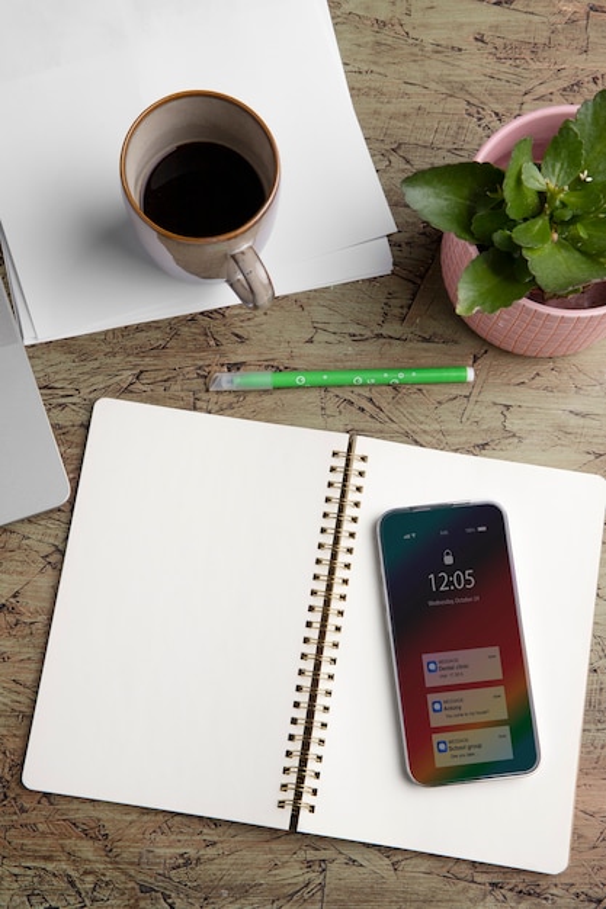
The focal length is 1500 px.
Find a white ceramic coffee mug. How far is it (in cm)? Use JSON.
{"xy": [223, 244], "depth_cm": 74.5}
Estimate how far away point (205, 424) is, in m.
0.821
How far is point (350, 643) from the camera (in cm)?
80.8
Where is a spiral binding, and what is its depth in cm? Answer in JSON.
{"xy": [321, 632], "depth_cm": 80.7}
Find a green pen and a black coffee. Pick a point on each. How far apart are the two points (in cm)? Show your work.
Green pen: pixel (339, 378), depth ≈ 82.1 cm
Black coffee: pixel (202, 190), depth ≈ 77.8 cm
Gap in the image plane ≈ 11.9 cm
Depth gap = 82.1 − 77.8 = 4.3 cm
Total distance = √(gap in the image plane² + depth gap²) = √(11.9² + 4.3²) = 12.7 cm
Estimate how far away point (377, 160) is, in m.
0.837
